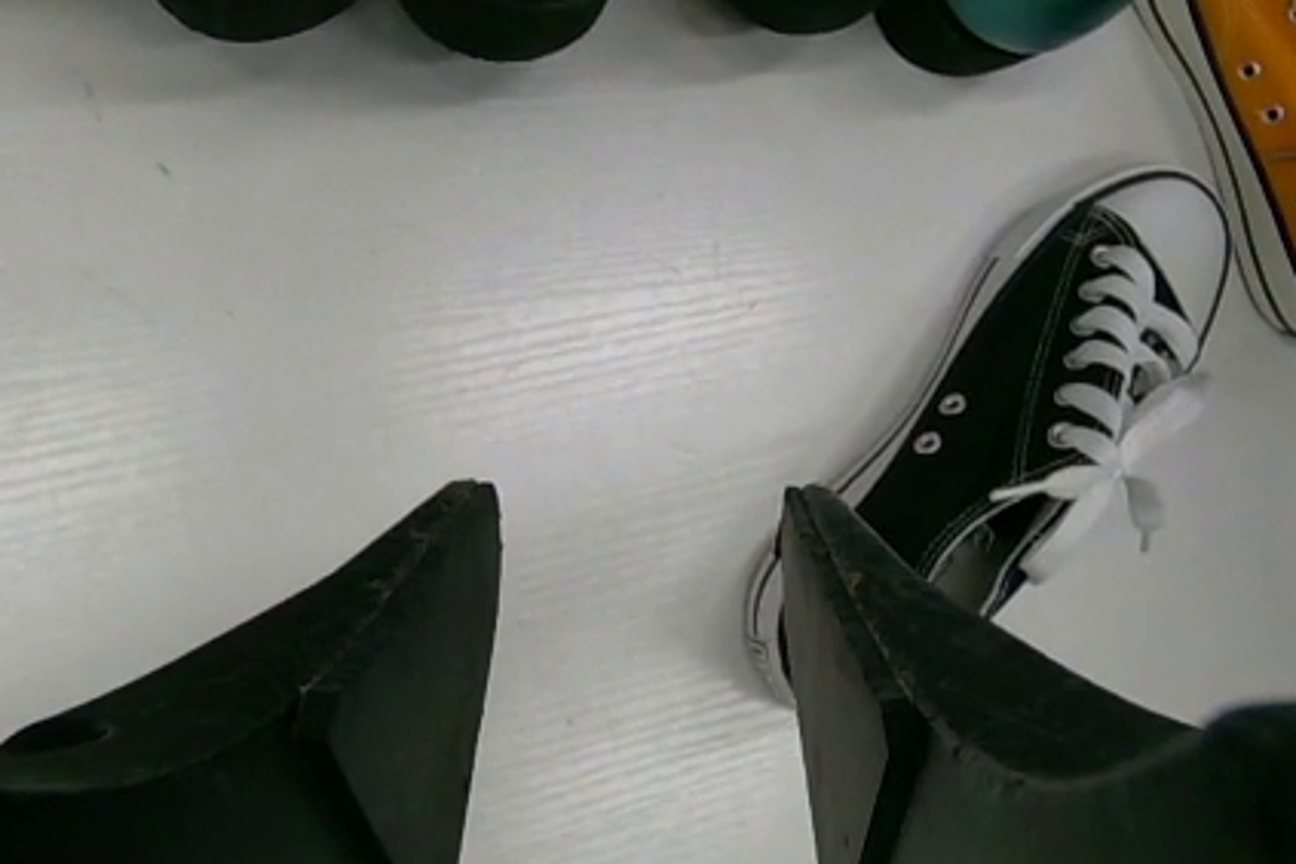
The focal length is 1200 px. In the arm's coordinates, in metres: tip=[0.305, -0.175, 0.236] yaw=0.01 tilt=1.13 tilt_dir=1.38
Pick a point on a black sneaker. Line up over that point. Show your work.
Black sneaker: at (1061, 378)
Spot straight below the gripper: (367, 566)
Offset right in the picture ≈ 0.210 m
Offset up in the picture ≈ 0.061 m
Picture right, in the arm's axes = (cos(yaw), sin(yaw)) = (cos(0.01), sin(0.01)) = (1.000, 0.010)
Picture up, in the arm's axes = (-sin(yaw), cos(yaw)) = (-0.010, 1.000)
Move = offset right × picture right + offset up × picture up = 0.210 × (1.000, 0.010) + 0.061 × (-0.010, 1.000) = (0.209, 0.063) m
Goal = tip + move = (0.305, -0.175) + (0.209, 0.063) = (0.514, -0.112) m
Distance to move = √(0.209² + 0.063²) = 0.218 m
Lined up before the move (within 0.02 m)? 0.218 ≥ 0.02, so no
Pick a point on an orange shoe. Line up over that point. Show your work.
Orange shoe: at (1294, 65)
Spot straight below the gripper: (367, 566)
Offset right in the picture ≈ 0.340 m
Offset up in the picture ≈ 0.197 m
Picture right, in the arm's axes = (cos(yaw), sin(yaw)) = (cos(0.01), sin(0.01)) = (1.000, 0.010)
Picture up, in the arm's axes = (-sin(yaw), cos(yaw)) = (-0.010, 1.000)
Move = offset right × picture right + offset up × picture up = 0.340 × (1.000, 0.010) + 0.197 × (-0.010, 1.000) = (0.338, 0.200) m
Goal = tip + move = (0.305, -0.175) + (0.338, 0.200) = (0.643, 0.025) m
Distance to move = √(0.338² + 0.200²) = 0.393 m
Lined up before the move (within 0.02 m)? 0.393 ≥ 0.02, so no
